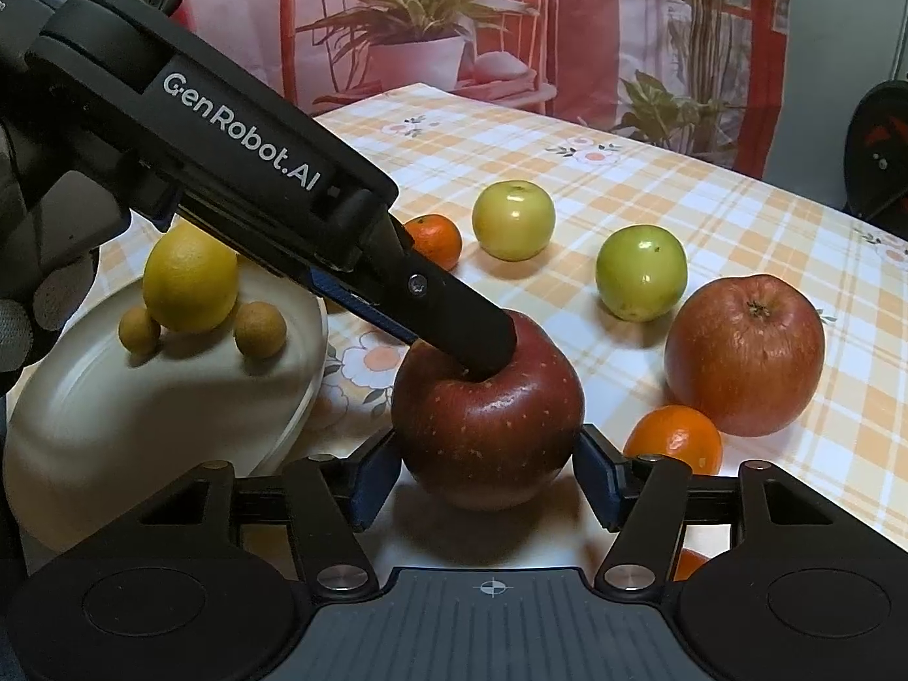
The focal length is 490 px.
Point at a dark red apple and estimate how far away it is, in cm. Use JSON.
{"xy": [489, 442], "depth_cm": 11.3}
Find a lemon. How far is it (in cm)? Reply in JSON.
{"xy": [191, 272], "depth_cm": 21.1}
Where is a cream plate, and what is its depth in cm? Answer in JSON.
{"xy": [104, 428], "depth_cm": 19.0}
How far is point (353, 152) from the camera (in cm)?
8.3
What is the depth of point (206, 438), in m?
0.19
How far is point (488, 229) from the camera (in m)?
0.26
